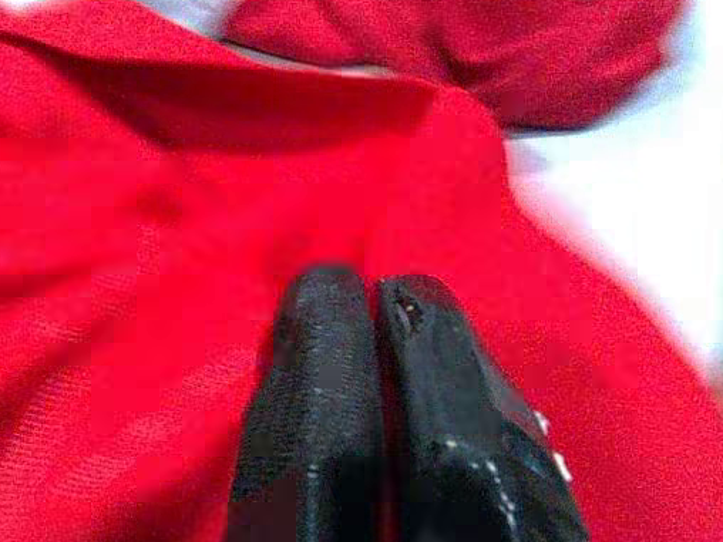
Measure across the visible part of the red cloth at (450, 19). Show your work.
Actual size: about 14.2 cm
Opposite edges: (229, 19), (673, 19)
Apparent size = 673 - 229 = 444 px
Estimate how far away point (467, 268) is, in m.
0.112
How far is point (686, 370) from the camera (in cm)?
10.4
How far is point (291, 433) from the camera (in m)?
0.060
